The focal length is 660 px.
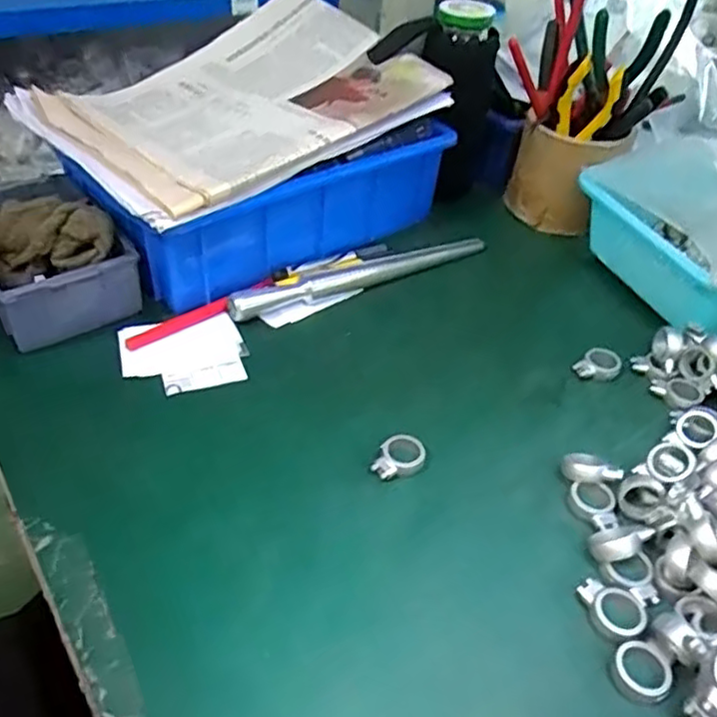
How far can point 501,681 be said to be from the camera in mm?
313

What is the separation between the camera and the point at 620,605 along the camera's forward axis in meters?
0.334

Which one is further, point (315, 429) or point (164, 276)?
point (164, 276)

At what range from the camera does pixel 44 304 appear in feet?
1.445

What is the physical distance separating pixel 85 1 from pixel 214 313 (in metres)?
2.218

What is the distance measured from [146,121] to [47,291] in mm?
173

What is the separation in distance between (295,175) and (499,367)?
20.4cm

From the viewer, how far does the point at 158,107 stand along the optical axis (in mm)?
535

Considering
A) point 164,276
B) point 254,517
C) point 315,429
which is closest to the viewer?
point 254,517

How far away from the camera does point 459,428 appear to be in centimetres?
43.2

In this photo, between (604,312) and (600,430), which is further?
(604,312)

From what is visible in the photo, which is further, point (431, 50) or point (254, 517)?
point (431, 50)

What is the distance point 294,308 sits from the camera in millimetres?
507

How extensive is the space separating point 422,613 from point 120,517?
0.559 feet

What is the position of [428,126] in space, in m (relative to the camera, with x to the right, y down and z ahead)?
(0.059, -0.194, 0.555)

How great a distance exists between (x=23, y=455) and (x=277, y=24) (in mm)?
419

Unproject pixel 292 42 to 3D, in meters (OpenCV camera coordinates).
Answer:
(-0.058, -0.276, 0.579)

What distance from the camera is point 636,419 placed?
1.480ft

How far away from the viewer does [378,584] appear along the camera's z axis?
1.136ft

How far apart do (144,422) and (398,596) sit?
7.57 inches

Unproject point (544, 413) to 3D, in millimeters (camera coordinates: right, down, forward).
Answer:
(126, 37, 449)

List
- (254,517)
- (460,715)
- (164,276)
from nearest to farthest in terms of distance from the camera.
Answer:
(460,715)
(254,517)
(164,276)

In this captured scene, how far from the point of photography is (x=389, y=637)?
1.065ft
